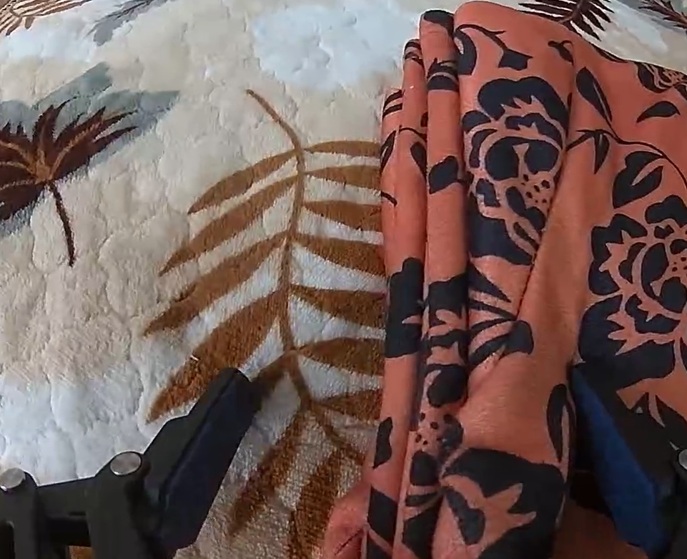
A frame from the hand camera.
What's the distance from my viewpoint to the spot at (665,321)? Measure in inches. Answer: 3.7 inches
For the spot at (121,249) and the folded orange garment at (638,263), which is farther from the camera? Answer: the spot at (121,249)
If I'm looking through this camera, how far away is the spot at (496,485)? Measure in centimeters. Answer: 7.6 centimeters
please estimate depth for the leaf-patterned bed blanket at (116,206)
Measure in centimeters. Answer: 14.9 centimeters
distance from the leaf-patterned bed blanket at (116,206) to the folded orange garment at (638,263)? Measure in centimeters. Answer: 17.7 centimeters
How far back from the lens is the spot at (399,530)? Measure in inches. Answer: 3.2 inches
